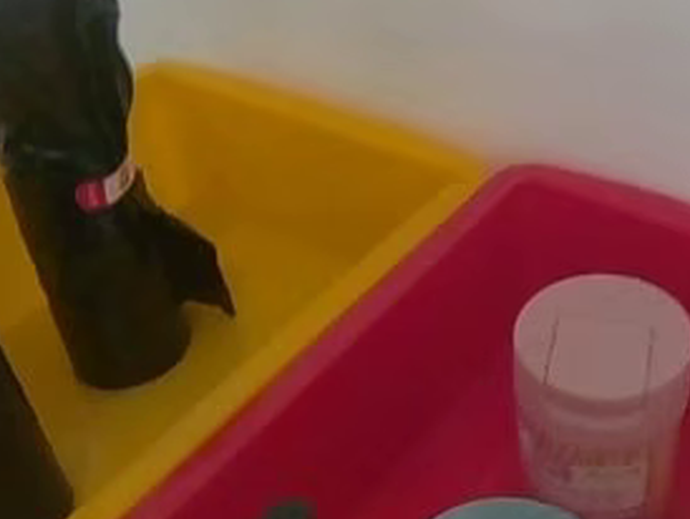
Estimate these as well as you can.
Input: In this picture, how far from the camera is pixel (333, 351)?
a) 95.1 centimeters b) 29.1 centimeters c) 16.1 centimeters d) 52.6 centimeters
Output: b) 29.1 centimeters
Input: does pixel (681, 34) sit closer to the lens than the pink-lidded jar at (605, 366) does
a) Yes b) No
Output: b) No
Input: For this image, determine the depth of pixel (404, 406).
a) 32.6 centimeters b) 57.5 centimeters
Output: a) 32.6 centimeters
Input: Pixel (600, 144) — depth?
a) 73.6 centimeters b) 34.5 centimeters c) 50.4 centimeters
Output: b) 34.5 centimeters
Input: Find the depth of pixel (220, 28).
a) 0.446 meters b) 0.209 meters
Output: a) 0.446 meters
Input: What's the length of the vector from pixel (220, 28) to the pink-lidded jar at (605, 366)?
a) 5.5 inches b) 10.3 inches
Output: b) 10.3 inches
